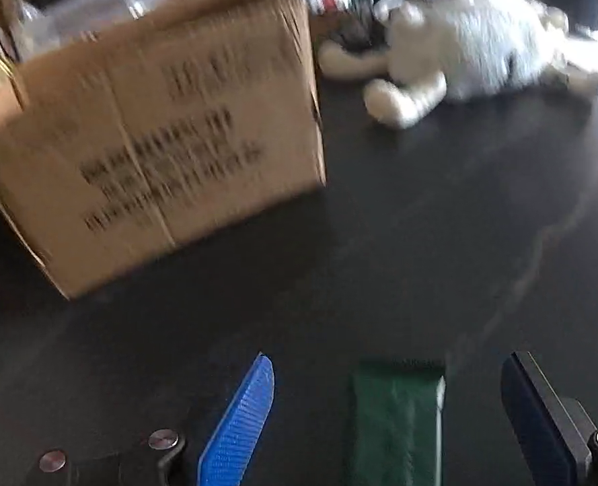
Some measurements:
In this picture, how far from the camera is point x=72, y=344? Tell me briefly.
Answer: It's 26.6 centimeters away.
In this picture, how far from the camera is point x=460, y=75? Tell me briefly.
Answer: It's 37.3 centimeters away.
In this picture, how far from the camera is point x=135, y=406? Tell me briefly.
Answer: It's 22.9 centimeters away.
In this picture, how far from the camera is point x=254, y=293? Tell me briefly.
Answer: It's 27.3 centimeters away.
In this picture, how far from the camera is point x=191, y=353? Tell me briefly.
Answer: It's 24.9 centimeters away.
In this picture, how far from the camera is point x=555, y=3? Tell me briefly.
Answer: It's 164.1 centimeters away.
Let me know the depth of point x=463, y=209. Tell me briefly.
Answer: The camera is 29.7 centimeters from point x=463, y=209.
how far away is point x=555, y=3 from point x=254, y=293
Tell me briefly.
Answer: Roughly 235.4 centimeters.
